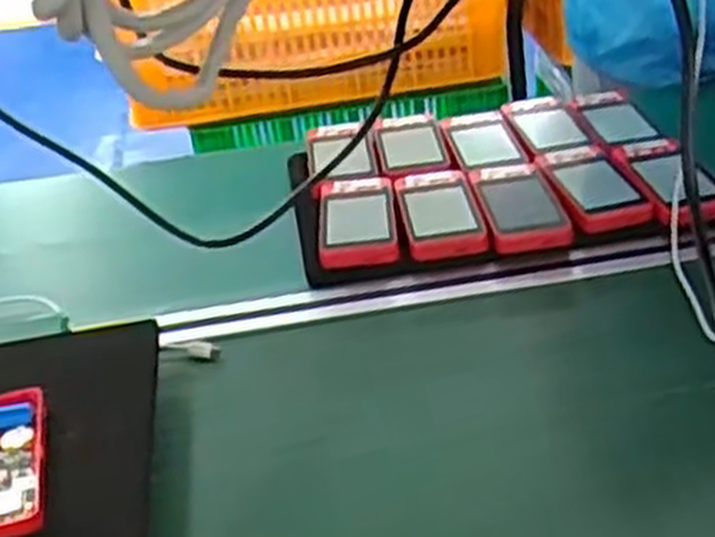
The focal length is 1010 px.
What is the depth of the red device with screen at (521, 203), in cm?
84.8
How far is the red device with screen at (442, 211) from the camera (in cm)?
85.1
